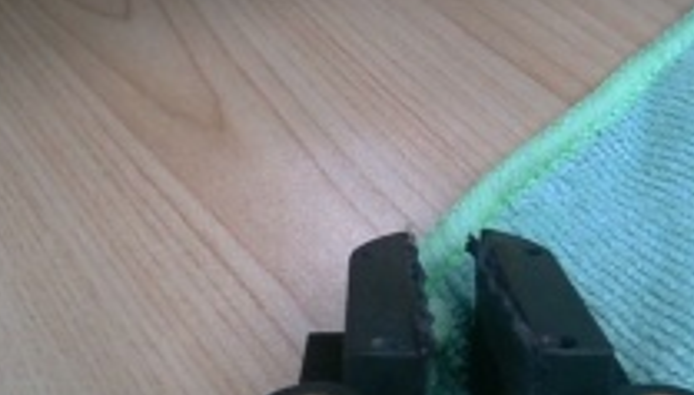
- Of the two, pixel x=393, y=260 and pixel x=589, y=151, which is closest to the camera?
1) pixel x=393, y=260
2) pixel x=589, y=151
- 1
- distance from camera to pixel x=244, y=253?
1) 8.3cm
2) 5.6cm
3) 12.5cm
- 3
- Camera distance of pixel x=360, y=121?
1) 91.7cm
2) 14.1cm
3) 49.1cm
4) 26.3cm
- 2
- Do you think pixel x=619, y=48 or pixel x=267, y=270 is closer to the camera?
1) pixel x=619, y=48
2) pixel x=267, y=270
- 2
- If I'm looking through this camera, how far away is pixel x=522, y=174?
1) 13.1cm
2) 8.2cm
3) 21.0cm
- 1
